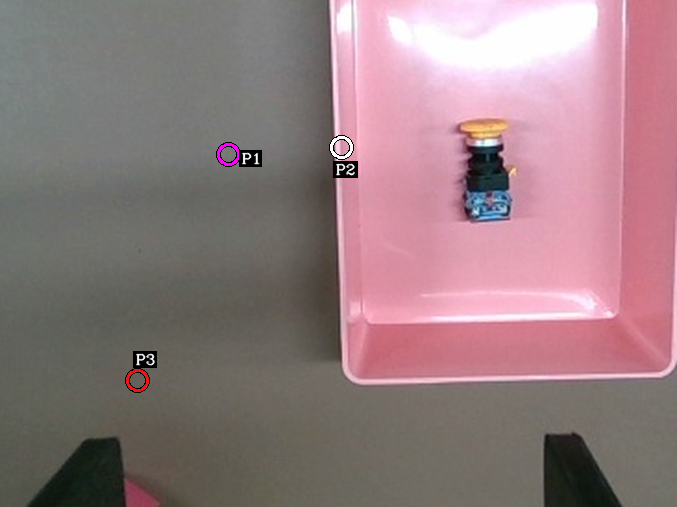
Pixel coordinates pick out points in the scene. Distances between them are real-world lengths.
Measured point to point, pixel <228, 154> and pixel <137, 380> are 21.8 centimeters apart.
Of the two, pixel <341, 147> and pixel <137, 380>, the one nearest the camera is pixel <341, 147>.
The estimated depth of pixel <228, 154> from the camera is 59.7 centimeters.
